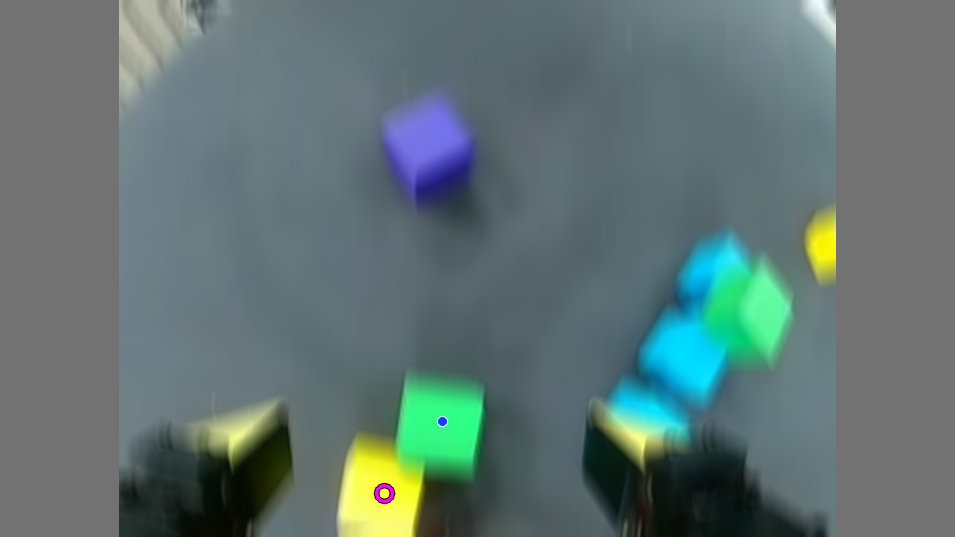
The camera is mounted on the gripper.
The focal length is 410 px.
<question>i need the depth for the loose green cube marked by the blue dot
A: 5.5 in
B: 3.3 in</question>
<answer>A</answer>
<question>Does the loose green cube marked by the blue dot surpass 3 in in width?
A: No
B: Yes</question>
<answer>A</answer>
